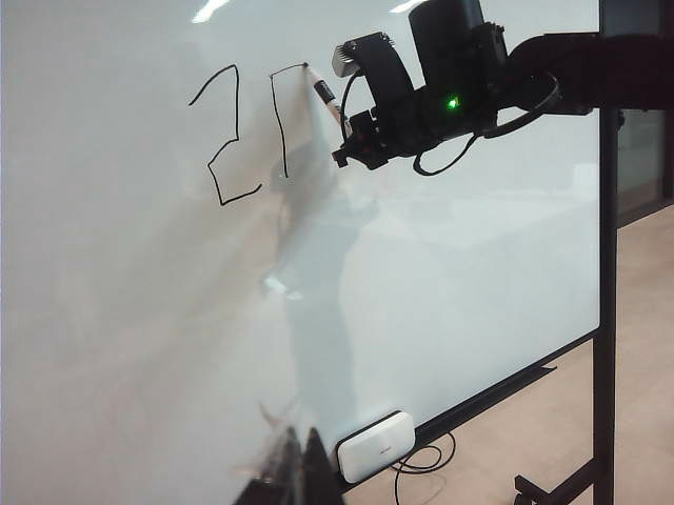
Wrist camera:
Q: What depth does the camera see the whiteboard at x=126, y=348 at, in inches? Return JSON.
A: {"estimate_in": 20.5}
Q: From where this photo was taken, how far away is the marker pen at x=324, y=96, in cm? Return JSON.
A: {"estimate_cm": 57.2}
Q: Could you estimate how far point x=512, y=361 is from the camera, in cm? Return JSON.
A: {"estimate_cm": 87.5}
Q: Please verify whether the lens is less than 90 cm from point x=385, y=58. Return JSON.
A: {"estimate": true}
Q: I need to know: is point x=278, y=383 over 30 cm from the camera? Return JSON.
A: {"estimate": true}
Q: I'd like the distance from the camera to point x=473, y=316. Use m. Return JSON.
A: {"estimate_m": 0.801}
